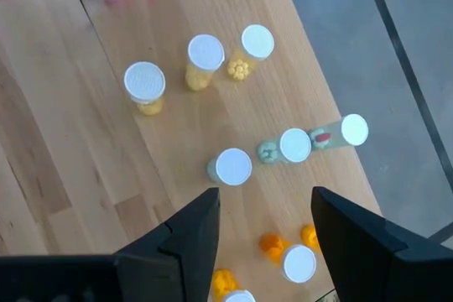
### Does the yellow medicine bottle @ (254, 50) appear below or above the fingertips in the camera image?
above

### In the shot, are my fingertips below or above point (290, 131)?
below

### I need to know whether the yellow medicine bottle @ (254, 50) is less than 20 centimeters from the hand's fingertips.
yes

